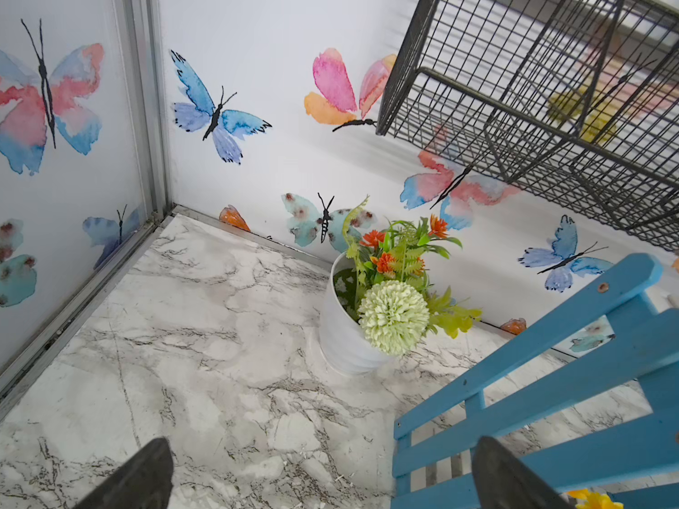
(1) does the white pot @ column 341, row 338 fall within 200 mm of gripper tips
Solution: No
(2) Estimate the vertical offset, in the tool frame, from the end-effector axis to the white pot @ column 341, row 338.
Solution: Down 126 mm
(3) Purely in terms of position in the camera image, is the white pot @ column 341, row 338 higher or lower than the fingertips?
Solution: Higher
